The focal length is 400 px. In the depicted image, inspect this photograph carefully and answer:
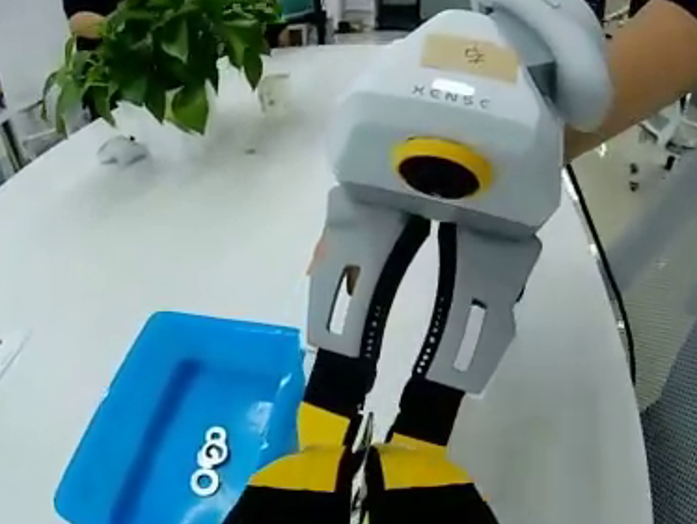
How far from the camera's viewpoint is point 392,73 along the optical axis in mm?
91

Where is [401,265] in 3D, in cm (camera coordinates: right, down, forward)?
(2.1, 0.1, 15.6)

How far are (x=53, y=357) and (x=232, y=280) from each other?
204mm

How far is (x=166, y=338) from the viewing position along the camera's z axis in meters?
0.270

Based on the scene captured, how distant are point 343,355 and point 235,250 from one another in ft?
0.960

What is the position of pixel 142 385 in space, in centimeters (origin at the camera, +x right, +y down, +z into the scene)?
(-14.7, 8.7, 24.3)

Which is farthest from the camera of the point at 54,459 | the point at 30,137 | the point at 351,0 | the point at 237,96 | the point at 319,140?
the point at 351,0

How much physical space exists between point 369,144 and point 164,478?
0.806 ft

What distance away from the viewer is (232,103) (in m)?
0.855

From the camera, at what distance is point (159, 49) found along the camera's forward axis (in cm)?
43.9

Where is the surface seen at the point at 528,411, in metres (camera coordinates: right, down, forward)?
(0.128, 0.106, 0.246)

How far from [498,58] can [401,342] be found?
247 millimetres

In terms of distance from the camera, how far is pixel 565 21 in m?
0.082

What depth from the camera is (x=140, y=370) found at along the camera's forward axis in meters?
0.243

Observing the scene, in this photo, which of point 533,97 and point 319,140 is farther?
point 319,140

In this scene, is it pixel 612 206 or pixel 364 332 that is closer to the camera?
pixel 364 332

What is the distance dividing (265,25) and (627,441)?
66.2cm

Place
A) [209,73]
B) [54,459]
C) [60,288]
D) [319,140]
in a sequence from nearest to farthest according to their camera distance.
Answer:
[54,459]
[60,288]
[209,73]
[319,140]

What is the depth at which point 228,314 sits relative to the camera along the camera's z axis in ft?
1.106

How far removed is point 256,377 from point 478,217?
0.215 meters

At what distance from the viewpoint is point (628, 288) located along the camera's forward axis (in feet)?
1.088

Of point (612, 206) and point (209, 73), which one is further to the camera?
point (612, 206)

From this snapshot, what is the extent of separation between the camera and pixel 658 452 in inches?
9.16
